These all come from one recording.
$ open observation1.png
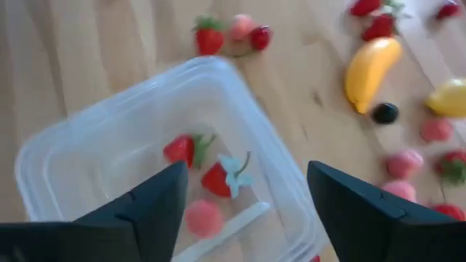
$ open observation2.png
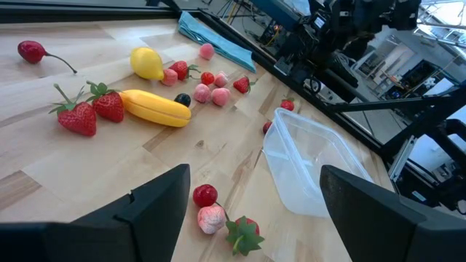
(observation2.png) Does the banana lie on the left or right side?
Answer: left
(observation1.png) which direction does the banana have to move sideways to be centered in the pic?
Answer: left
